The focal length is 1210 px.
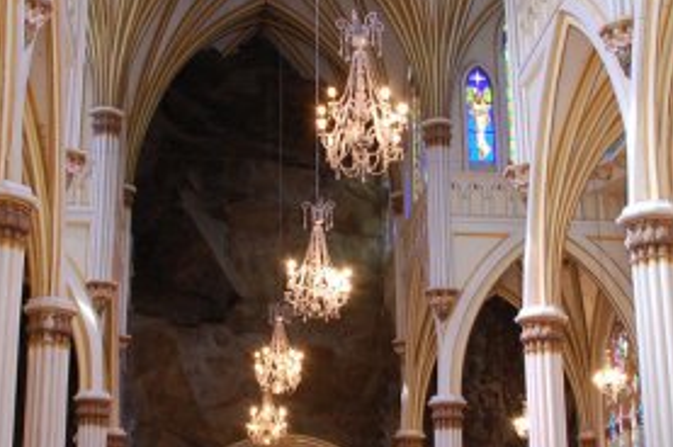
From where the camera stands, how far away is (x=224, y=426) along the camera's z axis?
3236cm

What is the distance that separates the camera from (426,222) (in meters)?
23.8

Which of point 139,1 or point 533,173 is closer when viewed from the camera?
point 533,173

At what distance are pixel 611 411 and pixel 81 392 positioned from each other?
1130cm

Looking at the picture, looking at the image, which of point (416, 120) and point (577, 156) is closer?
point (577, 156)

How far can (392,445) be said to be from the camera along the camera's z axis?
32216 millimetres

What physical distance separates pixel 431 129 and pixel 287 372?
5279 mm

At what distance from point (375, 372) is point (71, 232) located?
13.0 metres

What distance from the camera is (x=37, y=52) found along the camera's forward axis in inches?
595

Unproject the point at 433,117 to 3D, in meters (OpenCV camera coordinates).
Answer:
(1.83, -1.98, 22.88)

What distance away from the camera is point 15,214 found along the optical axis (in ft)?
41.4

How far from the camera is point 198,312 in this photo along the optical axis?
3333 cm

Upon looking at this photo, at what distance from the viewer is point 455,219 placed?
2284 cm

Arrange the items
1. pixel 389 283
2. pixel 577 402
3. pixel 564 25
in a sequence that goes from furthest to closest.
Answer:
pixel 389 283, pixel 577 402, pixel 564 25

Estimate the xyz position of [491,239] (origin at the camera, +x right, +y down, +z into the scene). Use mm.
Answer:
(2931, 301, 22781)

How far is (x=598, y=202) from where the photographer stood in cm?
2401

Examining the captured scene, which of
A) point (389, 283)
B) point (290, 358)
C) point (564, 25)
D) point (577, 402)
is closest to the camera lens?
point (564, 25)

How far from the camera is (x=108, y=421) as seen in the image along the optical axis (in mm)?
22885

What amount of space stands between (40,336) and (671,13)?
8731 mm

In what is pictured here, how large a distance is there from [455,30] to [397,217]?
782 centimetres

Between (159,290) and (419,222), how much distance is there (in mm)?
10149

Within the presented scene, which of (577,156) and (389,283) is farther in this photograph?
(389,283)

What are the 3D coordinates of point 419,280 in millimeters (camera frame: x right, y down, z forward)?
(1792, 1241, 26185)
